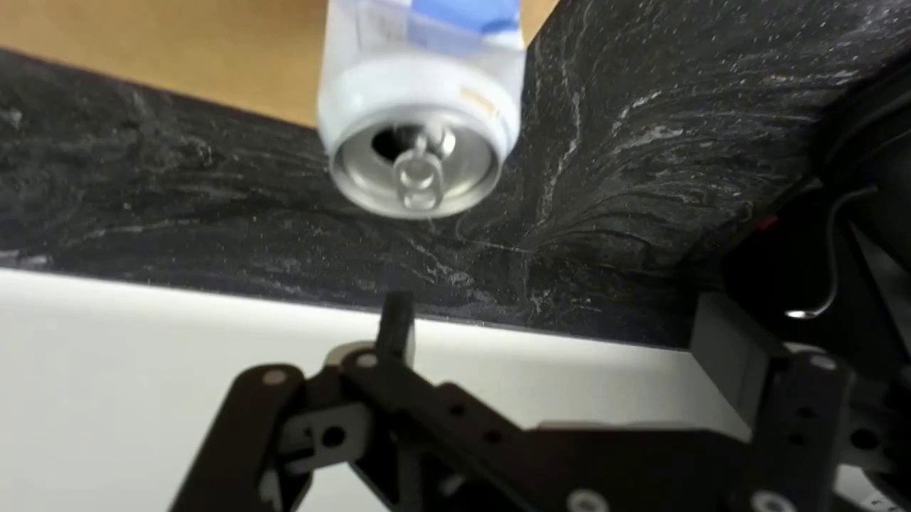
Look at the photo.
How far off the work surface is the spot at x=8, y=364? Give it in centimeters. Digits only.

17.5

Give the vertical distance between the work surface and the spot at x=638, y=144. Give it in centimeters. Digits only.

0.0

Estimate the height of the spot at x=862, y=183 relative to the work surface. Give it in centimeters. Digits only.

5.0

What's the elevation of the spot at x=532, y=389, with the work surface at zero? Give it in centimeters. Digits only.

15.9

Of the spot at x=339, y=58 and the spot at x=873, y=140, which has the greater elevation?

spot at x=339, y=58

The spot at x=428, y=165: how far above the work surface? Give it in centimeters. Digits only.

19.9

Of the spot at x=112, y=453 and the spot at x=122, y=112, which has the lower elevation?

spot at x=122, y=112

